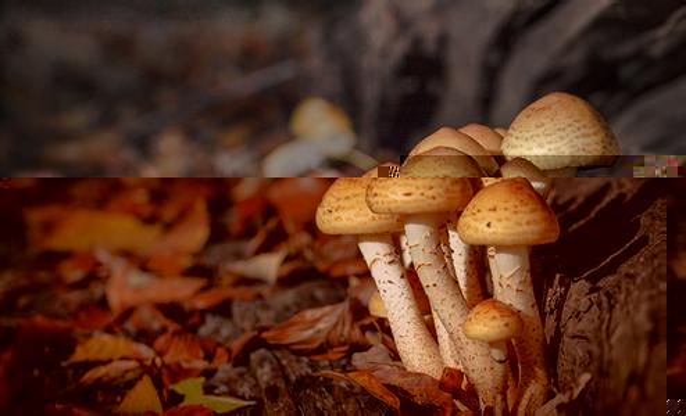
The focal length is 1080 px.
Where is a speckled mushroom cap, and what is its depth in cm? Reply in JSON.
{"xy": [561, 135], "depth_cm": 46.9}
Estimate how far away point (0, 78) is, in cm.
68.7
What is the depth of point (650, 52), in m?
0.580
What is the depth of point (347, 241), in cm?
73.8
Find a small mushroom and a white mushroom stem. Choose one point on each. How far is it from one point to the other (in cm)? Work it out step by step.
Small mushroom: at (382, 268), depth ~ 51.6 cm
White mushroom stem: at (400, 305), depth ~ 51.8 cm
Difference in the image plane ~ 2.0 cm
Depth difference = 51.8 - 51.6 = 0.2 cm
Total distance = sqrt(difference in the image plane**2 + depth difference**2) = sqrt(2.0**2 + 0.2**2) = 2.0 cm
